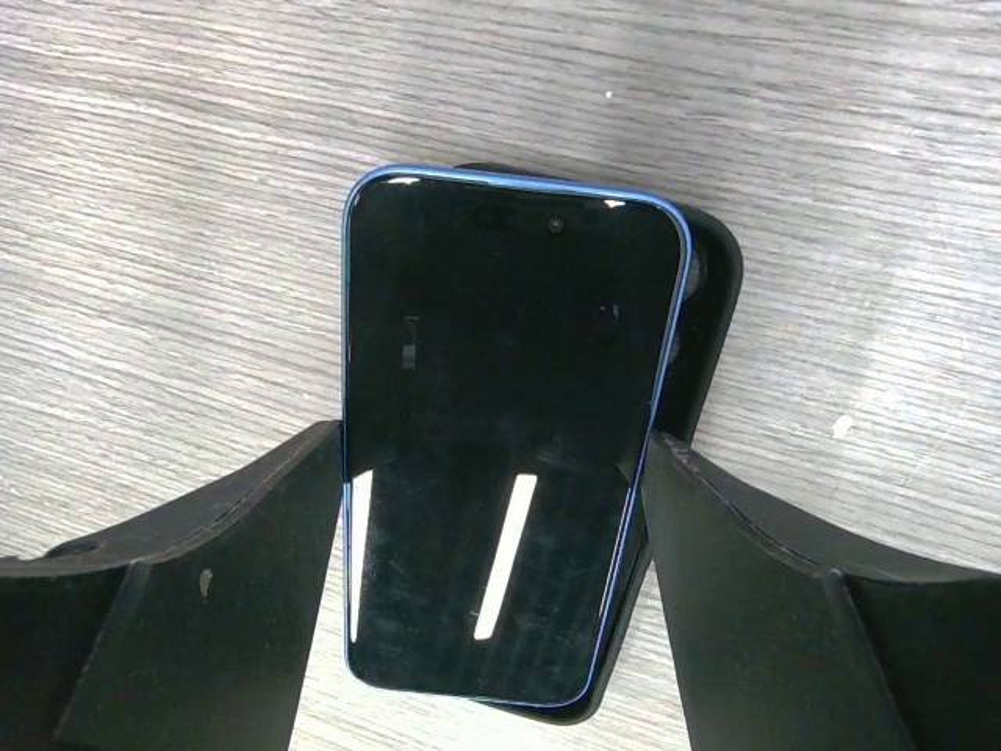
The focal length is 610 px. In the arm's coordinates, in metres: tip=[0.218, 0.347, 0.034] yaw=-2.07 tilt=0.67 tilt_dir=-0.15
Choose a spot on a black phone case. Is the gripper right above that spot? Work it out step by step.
Black phone case: at (713, 274)
Going straight down, the gripper lands at: (491, 448)
Gap right in the picture ~ 0.049 m
Gap up in the picture ~ 0.042 m
Picture right, in the arm's axes = (cos(yaw), sin(yaw)) = (cos(-2.07), sin(-2.07)) = (-0.479, -0.878)
Picture up, in the arm's axes = (-sin(yaw), cos(yaw)) = (0.878, -0.479)
Move = gap right * picture right + gap up * picture up = 0.049 * (-0.479, -0.878) + 0.042 * (0.878, -0.479) = (0.013, -0.063) m
New position = tip + move = (0.218, 0.347) + (0.013, -0.063) = (0.231, 0.284) m
Distance to move = sqrt(0.013**2 + (-0.063)**2) = 0.064 m
Lined up (within 0.02 m)? 0.064 >= 0.02, so no
